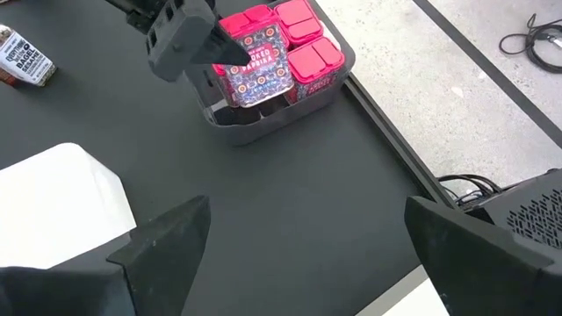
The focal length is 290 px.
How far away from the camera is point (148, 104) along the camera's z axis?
418mm

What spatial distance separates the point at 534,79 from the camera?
139.7 cm

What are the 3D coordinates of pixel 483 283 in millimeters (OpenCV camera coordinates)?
(50, 31, 71)

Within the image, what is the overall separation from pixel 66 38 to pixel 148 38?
385 millimetres

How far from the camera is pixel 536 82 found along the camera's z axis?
1.391 metres

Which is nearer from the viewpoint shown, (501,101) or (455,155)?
(455,155)

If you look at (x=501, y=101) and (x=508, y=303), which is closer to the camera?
(x=508, y=303)

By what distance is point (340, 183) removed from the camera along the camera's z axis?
377 mm

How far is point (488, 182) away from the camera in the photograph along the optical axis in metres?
0.854

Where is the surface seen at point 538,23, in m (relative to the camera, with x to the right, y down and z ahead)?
(1.379, -0.733, 1.519)

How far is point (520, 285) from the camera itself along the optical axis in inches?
2.41

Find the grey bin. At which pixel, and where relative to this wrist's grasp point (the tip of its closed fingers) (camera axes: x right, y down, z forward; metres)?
[263, 130], offset (-0.035, -0.057, 0.268)

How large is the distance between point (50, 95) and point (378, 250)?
51.9 centimetres

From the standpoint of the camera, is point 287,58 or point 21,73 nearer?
point 287,58

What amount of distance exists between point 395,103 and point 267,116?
116.4cm

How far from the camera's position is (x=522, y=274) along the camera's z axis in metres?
0.061

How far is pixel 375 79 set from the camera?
1.400m

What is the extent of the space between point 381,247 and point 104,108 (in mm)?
431
